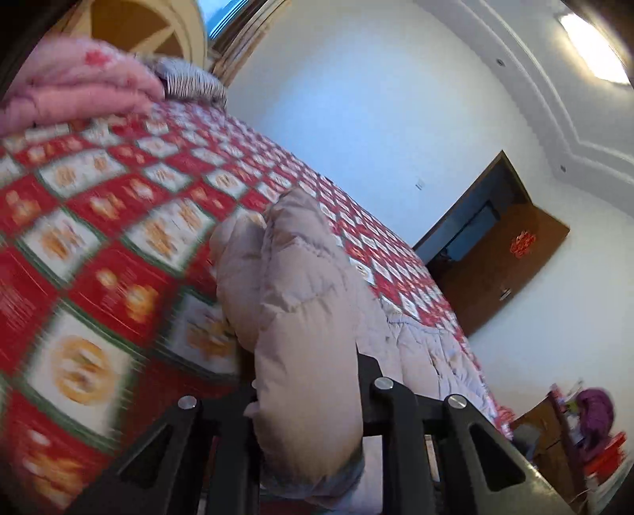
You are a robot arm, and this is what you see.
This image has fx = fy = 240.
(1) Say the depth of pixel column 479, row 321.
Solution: 2149 millimetres, roughly.
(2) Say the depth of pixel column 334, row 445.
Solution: 61 millimetres, roughly.
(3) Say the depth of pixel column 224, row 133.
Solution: 757 millimetres, roughly.
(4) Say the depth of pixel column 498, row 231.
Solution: 2405 millimetres, roughly.
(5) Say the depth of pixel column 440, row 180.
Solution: 2126 millimetres, roughly.
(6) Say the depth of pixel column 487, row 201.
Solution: 3656 millimetres, roughly.
